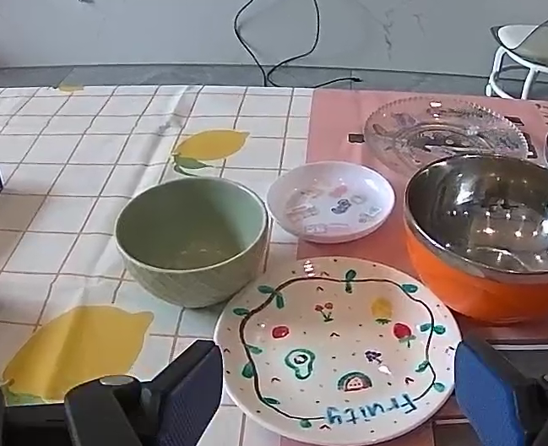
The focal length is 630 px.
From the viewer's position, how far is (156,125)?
0.591 metres

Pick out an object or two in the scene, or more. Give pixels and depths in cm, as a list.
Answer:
- fruit plate (339, 356): 36.0 cm

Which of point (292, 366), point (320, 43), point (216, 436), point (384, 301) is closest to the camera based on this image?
point (216, 436)

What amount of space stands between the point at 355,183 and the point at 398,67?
1.185 m

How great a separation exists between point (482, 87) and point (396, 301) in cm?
127.7

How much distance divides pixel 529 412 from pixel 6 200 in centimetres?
49.1

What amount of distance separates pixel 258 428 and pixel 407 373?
0.295ft

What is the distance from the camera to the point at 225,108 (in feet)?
2.012

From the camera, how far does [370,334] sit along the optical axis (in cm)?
37.4

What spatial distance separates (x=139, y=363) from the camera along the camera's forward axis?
0.368 metres

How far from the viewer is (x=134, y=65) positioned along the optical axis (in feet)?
5.466

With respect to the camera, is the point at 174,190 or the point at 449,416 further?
the point at 174,190

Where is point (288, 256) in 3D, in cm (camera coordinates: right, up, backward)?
(1.0, -2.3, -44.3)

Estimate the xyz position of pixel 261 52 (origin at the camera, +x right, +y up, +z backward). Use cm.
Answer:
(-3.7, 44.4, -161.0)

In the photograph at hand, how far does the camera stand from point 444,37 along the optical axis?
1.519 meters

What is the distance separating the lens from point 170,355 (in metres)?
0.373

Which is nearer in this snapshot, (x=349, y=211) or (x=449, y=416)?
(x=449, y=416)

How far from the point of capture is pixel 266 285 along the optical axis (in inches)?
15.91
